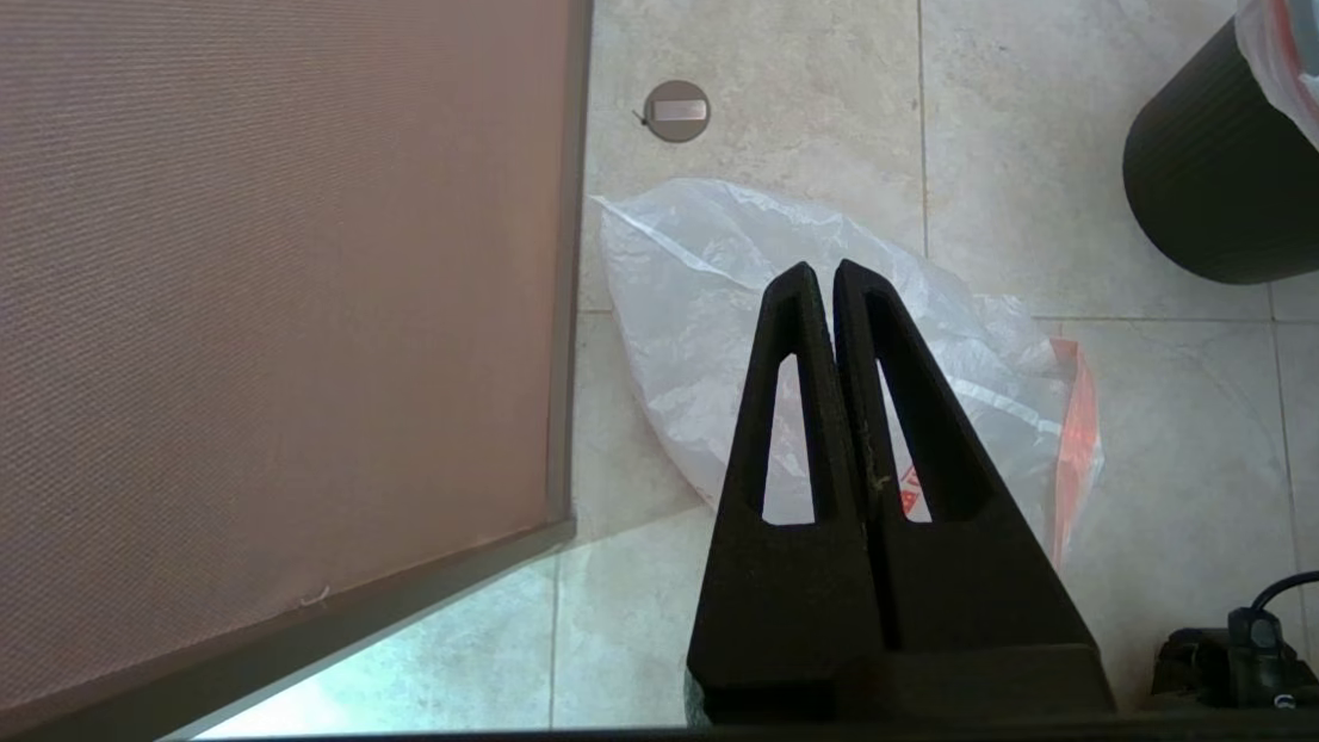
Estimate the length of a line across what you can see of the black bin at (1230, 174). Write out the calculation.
True size ≈ 18.5 cm
Endpoints: (1159, 93), (1314, 270)
Size in pixels = √((1314 − 1159)² + (270 − 93)²) = 235 px
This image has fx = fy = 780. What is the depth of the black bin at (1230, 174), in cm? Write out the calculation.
Depth = focal length × true size / size in pixels = 780 × 18.5 / 235 = 61.4 cm
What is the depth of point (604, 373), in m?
0.65
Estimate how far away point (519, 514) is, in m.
0.52
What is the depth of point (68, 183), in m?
0.20
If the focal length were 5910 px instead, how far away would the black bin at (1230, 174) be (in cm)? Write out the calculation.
Depth = focal length × true size / size in pixels = 5910 × 18.5 / 235 = 465.3 cm
